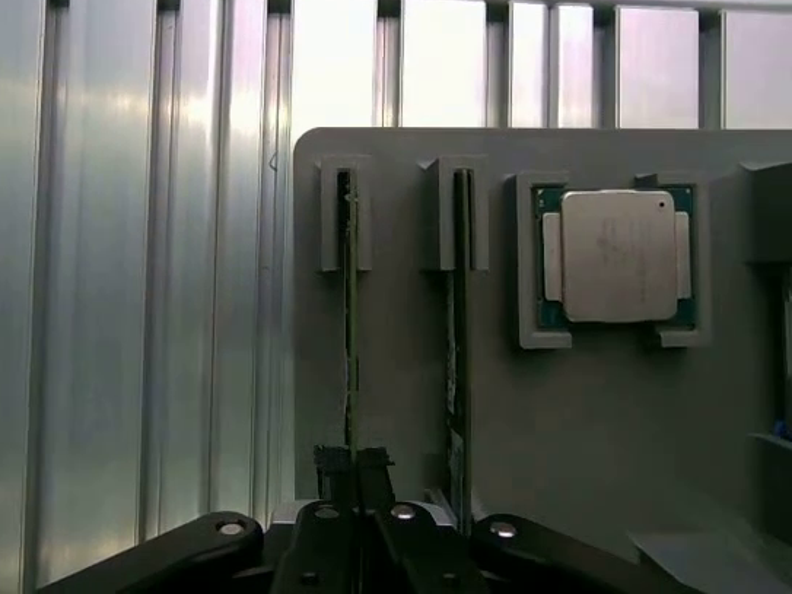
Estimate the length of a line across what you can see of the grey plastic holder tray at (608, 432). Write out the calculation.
Physical size ≈ 16.9 cm
Edge pixels: (295, 339), (775, 341)
Size in pixels = √((775 − 295)² + (341 − 339)²) = 480 px
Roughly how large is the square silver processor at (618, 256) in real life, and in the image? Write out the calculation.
Physical size ≈ 4.4 cm
Edge pixels: (544, 256), (678, 256)
Size in pixels = 678 − 544 = 134 px
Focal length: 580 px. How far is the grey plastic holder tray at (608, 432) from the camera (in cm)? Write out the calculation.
Depth = focal length × physical size / size in pixels = 580 × 16.9 / 480 = 20.4 cm
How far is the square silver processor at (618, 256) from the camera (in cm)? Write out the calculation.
Depth = focal length × physical size / size in pixels = 580 × 4.4 / 134 = 19.0 cm
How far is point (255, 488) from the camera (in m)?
0.201
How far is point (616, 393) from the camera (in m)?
0.197
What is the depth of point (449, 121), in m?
0.206
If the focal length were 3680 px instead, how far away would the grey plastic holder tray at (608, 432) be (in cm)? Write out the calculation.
Depth = focal length × physical size / size in pixels = 3680 × 16.9 / 480 = 129.6 cm
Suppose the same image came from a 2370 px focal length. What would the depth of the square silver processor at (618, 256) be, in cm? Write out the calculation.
Depth = focal length × physical size / size in pixels = 2370 × 4.4 / 134 = 77.8 cm
